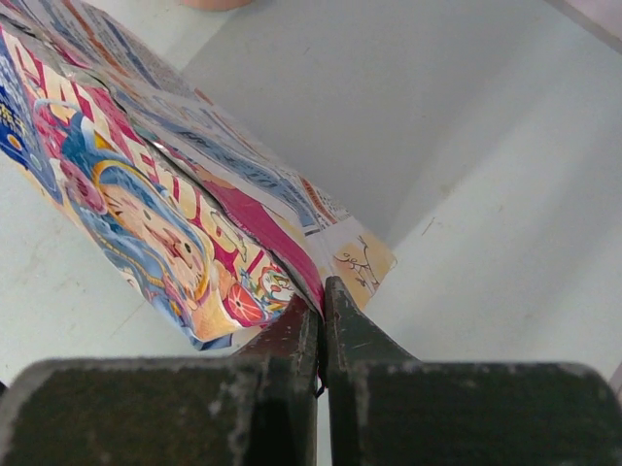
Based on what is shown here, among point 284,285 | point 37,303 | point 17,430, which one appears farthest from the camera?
point 37,303

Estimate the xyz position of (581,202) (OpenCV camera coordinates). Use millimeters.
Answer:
(299, -34, 449)

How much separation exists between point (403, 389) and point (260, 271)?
124mm

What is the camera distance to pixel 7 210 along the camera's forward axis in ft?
1.445

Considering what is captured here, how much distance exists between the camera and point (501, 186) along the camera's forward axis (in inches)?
17.75

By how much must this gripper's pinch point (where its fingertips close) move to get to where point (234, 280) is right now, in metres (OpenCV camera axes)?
(-0.035, 0.001, 0.023)

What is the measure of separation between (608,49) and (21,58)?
1.917 ft

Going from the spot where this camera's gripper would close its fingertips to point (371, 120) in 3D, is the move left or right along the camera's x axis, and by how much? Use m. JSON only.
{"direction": "right", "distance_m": 0.063}

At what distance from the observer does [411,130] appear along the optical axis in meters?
0.460

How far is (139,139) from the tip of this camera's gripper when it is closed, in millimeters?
94

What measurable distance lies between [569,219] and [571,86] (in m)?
0.160

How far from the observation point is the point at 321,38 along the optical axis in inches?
18.83

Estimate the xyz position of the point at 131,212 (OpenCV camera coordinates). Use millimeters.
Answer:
(-89, -10, 210)

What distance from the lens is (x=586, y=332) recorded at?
425mm

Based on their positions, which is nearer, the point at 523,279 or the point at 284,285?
the point at 284,285

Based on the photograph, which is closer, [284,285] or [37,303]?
[284,285]

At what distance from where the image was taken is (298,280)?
0.443 ft

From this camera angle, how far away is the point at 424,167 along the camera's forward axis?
45.3 cm

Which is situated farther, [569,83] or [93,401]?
[569,83]

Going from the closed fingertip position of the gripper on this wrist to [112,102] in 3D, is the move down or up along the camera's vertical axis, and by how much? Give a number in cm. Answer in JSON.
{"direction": "up", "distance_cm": 7.3}

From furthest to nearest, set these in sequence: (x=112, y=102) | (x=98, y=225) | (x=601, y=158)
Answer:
(x=601, y=158) > (x=98, y=225) > (x=112, y=102)

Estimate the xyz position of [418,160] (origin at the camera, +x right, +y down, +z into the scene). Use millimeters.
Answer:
(118, -79, 454)

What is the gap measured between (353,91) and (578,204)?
0.279 metres

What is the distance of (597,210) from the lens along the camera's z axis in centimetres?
44.8

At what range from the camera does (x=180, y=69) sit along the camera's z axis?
0.470m

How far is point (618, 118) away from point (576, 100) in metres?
0.053

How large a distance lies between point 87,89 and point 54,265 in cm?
32.0
